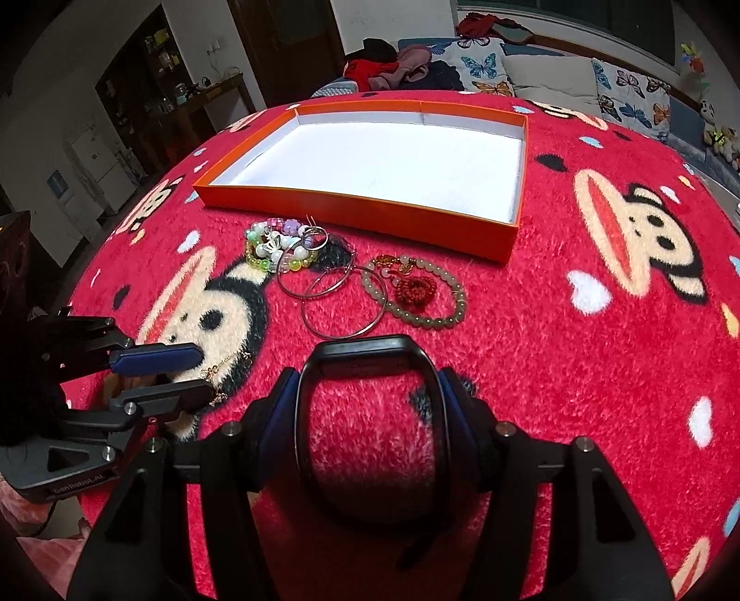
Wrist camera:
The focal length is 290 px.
1. Compared to pixel <345, 342>, how much farther from the lens is pixel <369, 315>? Answer in cm.
3.3
2. how far is it the orange tray at <361, 204> to pixel <549, 268>
Answer in cm.
11.9
3. Depth estimate for pixel <549, 268>, please. Answer in cm.
14.5
4. I'm checking: the orange tray at <361, 204> further than 11 cm from the camera? Yes or no?
yes
5. Is pixel <581, 134> or pixel <470, 275> the nearer one?
pixel <470, 275>
